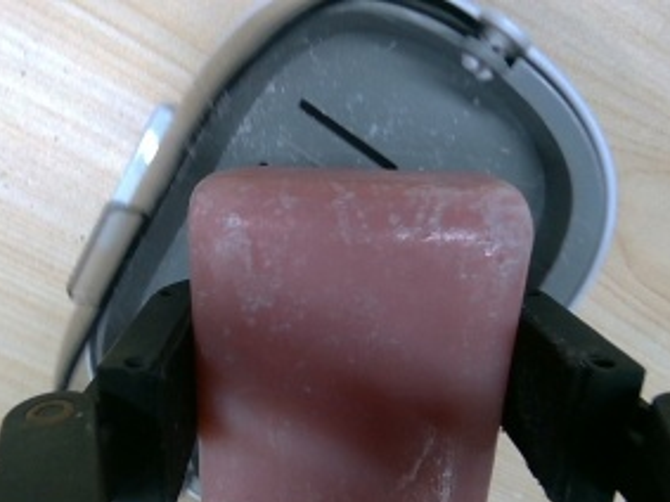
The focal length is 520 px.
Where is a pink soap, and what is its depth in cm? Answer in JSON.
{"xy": [358, 266], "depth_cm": 7.4}
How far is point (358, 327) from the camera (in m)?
0.077
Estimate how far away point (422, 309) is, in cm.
7.5
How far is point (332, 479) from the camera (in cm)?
8.4
